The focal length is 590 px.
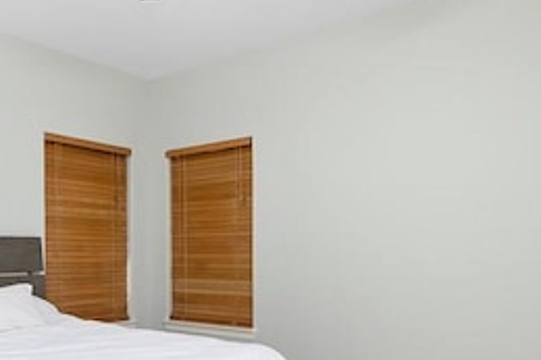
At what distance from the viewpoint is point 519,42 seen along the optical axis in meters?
3.45

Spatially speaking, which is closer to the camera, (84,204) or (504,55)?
(504,55)

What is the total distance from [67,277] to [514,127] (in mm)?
2996

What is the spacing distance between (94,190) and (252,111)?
1337 millimetres

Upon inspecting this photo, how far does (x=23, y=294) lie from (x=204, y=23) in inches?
79.4

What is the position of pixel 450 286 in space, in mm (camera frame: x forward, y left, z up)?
(3511, -994, -622)

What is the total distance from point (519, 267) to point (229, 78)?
7.64 ft

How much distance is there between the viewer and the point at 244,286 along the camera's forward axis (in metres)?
4.31

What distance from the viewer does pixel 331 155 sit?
401 cm

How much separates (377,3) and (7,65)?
92.4 inches

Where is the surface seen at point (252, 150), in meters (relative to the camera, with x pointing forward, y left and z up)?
(4.35, 0.15, 0.19)

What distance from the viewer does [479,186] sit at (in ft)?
11.4

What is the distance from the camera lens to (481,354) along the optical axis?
3374 mm

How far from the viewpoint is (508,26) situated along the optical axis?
11.5ft

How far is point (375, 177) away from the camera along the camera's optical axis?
12.6ft

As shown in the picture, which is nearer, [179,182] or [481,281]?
[481,281]

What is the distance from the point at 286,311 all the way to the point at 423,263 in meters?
0.99

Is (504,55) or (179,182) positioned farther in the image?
(179,182)

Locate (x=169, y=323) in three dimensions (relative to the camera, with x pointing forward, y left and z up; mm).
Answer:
(4633, 825, -1168)

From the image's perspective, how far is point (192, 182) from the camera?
4655mm

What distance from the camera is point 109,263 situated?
4.51m
